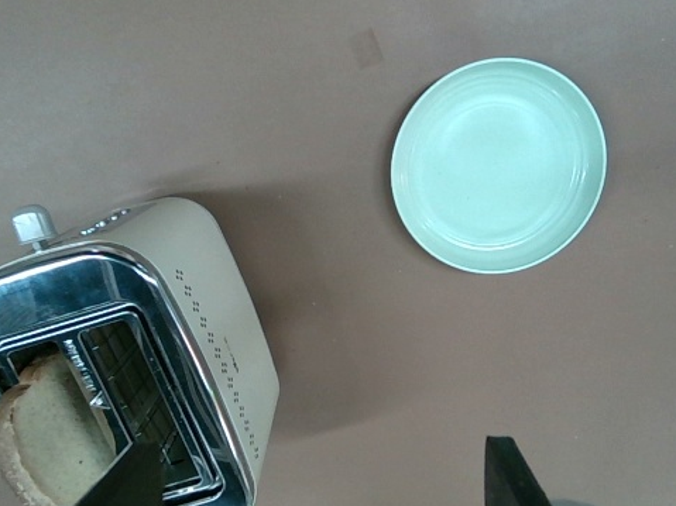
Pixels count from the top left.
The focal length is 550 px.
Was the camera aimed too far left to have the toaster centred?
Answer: no
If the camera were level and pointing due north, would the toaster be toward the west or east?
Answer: west
